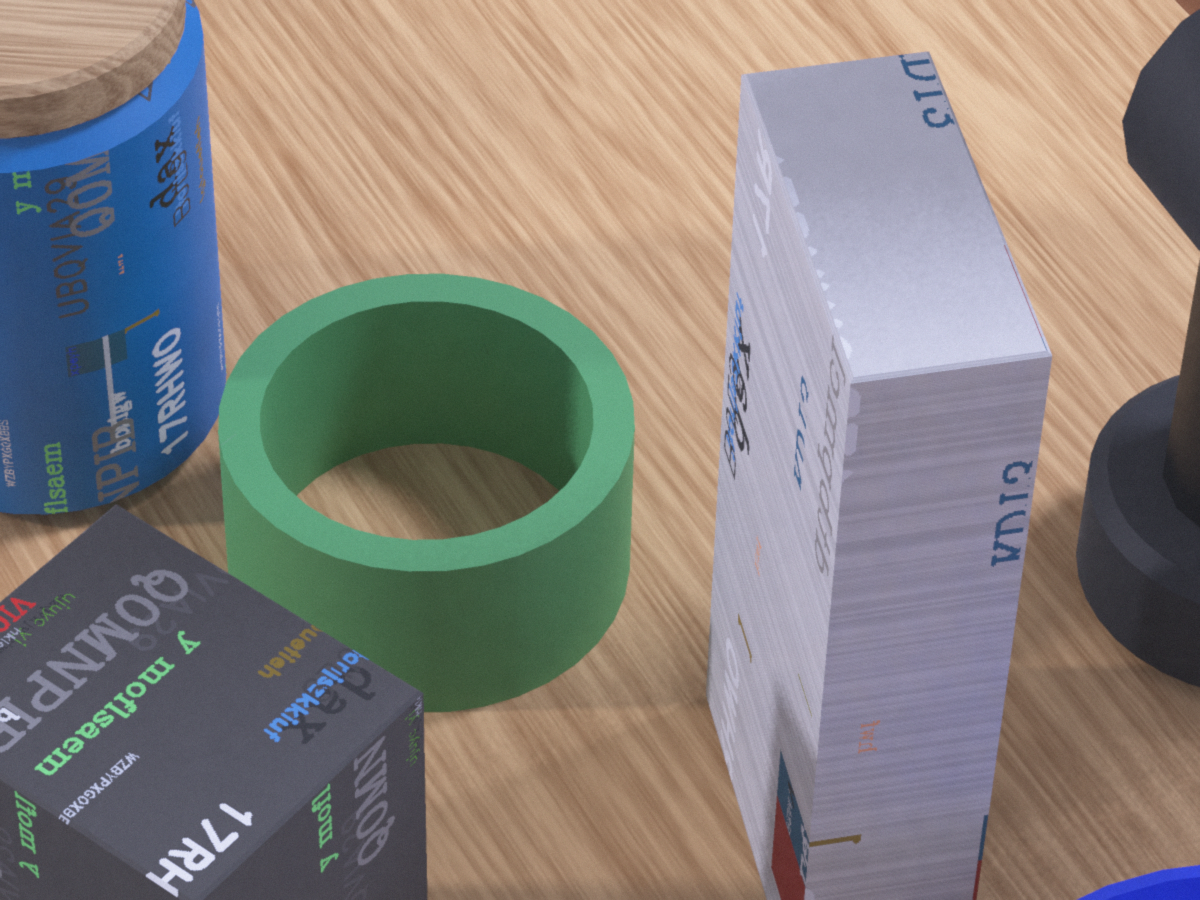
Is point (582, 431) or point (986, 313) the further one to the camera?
point (582, 431)

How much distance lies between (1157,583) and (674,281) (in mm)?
170

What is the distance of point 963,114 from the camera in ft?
3.51

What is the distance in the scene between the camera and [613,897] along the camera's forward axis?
888mm

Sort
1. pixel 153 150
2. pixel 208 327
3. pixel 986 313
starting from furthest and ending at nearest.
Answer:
pixel 208 327 > pixel 153 150 > pixel 986 313

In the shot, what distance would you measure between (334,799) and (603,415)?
189mm

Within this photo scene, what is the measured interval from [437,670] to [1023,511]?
18.9cm

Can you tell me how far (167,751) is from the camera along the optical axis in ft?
2.48

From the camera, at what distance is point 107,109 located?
34.69 inches

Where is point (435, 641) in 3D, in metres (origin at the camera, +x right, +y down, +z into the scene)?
(-0.037, 0.043, 0.906)

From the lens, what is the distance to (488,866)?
0.89 meters

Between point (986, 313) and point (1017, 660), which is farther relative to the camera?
point (1017, 660)

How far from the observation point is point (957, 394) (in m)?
0.74

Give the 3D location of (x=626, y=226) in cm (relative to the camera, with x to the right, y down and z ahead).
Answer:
(0.7, -5.7, 103.8)

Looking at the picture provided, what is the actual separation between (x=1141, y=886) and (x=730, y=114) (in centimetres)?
30.7

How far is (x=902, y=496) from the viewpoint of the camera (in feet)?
2.49

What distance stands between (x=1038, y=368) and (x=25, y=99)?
0.25m

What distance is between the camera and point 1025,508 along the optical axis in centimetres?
77.0

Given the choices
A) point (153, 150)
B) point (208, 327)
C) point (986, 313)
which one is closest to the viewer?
point (986, 313)

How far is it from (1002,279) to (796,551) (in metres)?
0.08

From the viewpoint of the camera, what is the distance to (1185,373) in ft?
2.96

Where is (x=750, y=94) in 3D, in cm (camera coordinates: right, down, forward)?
(2.9, -6.9, 78.9)
